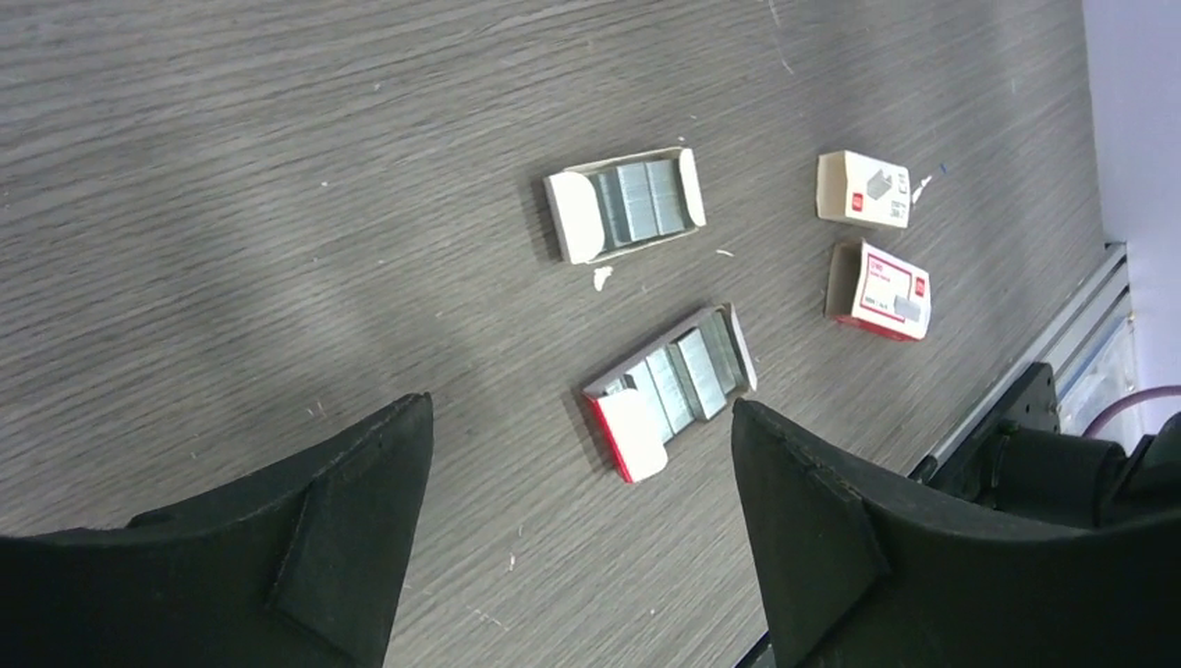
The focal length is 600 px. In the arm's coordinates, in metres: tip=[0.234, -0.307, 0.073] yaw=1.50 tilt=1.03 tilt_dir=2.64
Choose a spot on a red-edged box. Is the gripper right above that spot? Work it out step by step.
Red-edged box: at (879, 288)
Going straight down, the gripper lands at: (482, 394)
Error right in the image ~ 0.200 m
Error up in the image ~ 0.045 m
Image right, in the arm's axes = (cos(yaw), sin(yaw)) = (cos(1.50), sin(1.50)) = (0.071, 0.997)
Image up, in the arm's axes = (-sin(yaw), cos(yaw)) = (-0.997, 0.071)
Move = error right * image right + error up * image up = 0.200 * (0.071, 0.997) + 0.045 * (-0.997, 0.071) = (-0.031, 0.203) m
Target = tip + move = (0.234, -0.307) + (-0.031, 0.203) = (0.203, -0.104) m
Distance to move = sqrt((-0.031)**2 + 0.203**2) = 0.205 m
Lined up (within 0.02 m)? 0.205 >= 0.02, so no
